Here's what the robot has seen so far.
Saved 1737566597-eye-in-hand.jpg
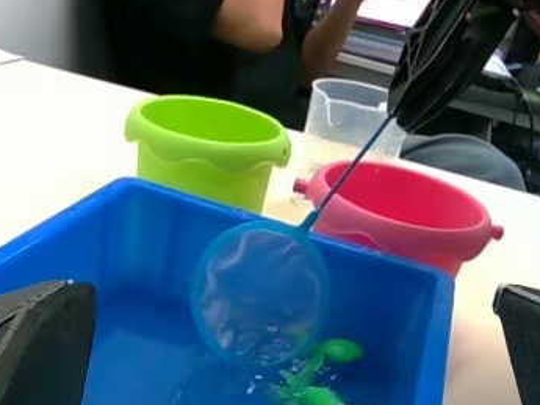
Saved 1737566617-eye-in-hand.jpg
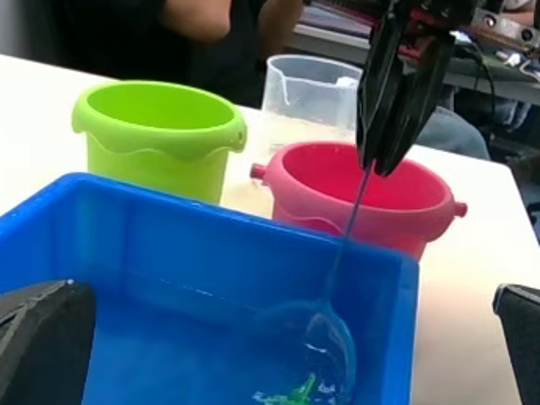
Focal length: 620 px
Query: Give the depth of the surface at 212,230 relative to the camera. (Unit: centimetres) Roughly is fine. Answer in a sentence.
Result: The camera is 31 centimeters from the surface at 212,230.
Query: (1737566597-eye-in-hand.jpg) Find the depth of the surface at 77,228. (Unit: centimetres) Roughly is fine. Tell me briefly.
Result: 29 centimeters.
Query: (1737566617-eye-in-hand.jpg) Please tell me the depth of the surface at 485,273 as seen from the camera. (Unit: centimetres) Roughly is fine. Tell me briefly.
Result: Approximately 46 centimeters.
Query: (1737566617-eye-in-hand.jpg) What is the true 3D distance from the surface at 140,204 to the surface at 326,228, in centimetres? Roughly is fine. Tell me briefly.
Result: Somewhere around 10 centimeters.
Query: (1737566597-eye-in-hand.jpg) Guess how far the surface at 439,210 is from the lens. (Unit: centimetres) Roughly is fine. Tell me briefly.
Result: Around 43 centimeters.
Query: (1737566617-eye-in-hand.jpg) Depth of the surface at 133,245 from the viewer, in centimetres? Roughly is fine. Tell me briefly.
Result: Approximately 33 centimeters.
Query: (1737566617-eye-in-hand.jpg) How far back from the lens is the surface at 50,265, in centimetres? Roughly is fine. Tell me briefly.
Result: 31 centimeters, roughly.
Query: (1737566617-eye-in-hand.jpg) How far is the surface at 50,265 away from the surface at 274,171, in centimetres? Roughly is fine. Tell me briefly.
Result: Best guess: 14 centimeters.
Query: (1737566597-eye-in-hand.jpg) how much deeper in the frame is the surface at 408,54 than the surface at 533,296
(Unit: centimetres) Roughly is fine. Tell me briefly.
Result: About 22 centimeters further away.
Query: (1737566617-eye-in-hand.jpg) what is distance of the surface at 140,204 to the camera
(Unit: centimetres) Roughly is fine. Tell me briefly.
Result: 32 centimeters or so.
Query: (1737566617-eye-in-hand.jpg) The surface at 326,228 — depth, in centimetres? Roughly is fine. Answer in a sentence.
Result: Its depth is about 32 centimeters.
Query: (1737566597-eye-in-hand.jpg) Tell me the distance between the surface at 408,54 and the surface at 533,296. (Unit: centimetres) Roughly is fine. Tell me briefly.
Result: Approximately 24 centimeters.
